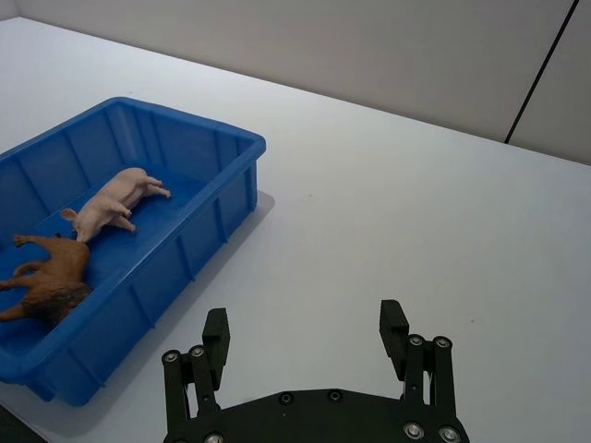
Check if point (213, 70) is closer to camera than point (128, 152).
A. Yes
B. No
B

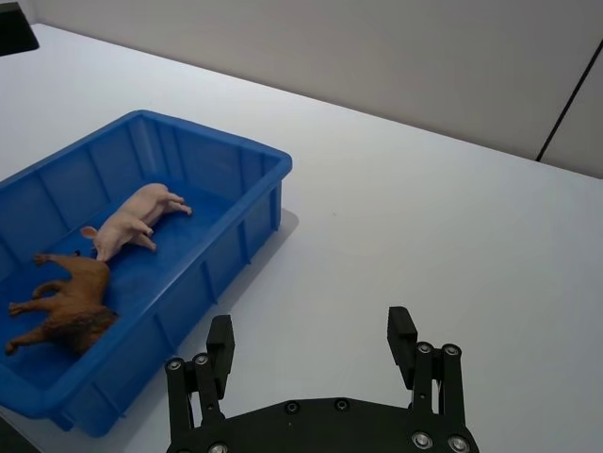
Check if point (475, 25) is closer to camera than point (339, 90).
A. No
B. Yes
B

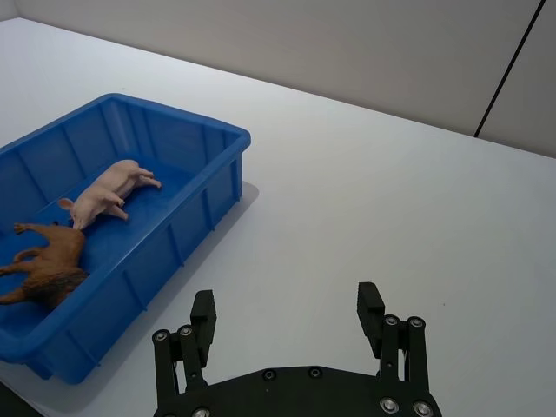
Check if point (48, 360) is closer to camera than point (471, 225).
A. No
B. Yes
B

